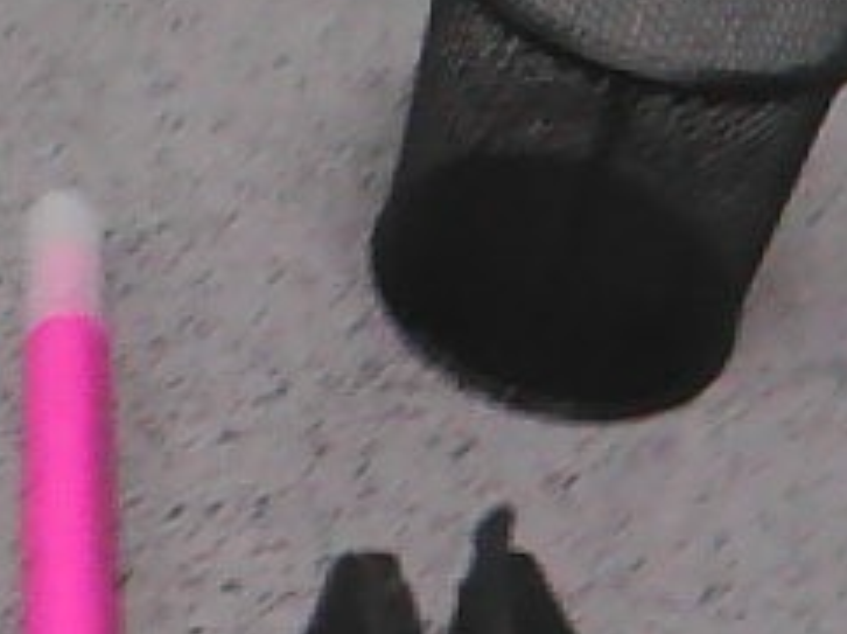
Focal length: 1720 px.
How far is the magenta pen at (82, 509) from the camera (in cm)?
29.0
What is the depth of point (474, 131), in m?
0.320
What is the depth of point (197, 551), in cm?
31.2
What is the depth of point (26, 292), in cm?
34.1
